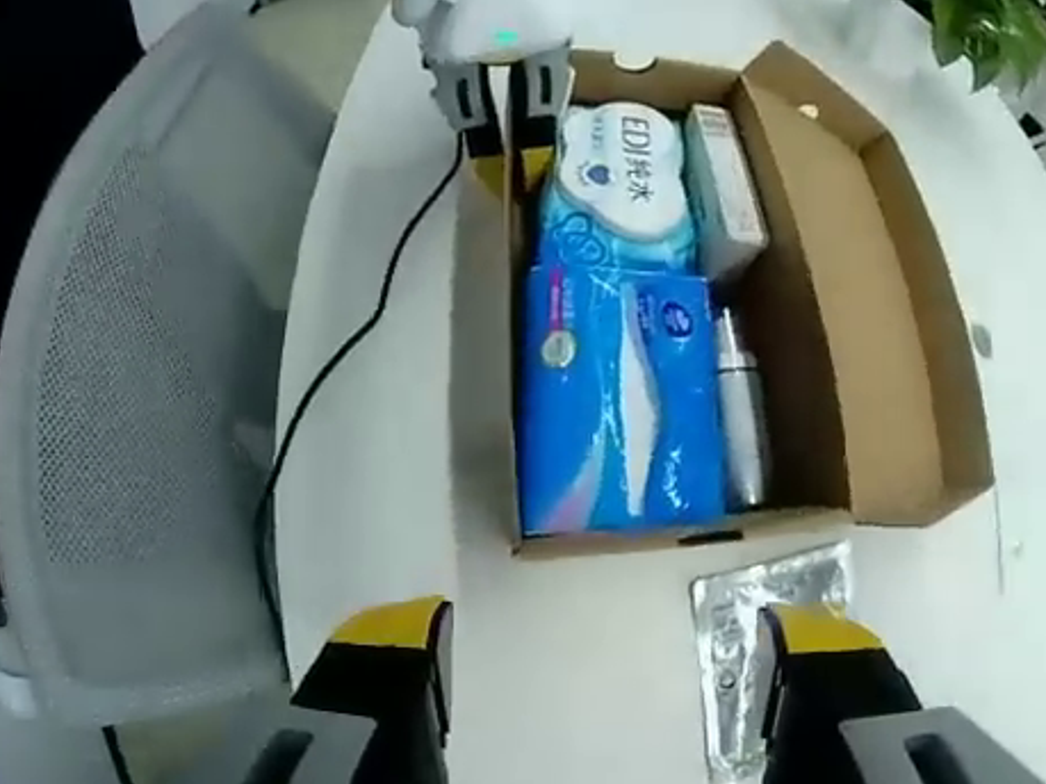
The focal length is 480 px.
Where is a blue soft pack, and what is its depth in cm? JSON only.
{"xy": [623, 452], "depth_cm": 21.8}
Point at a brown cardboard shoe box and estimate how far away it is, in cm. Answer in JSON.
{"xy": [851, 313], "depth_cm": 23.8}
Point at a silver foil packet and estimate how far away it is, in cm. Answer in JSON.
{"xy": [810, 577], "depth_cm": 27.3}
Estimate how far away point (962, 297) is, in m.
0.373
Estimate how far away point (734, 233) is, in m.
0.251
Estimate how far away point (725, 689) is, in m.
0.246
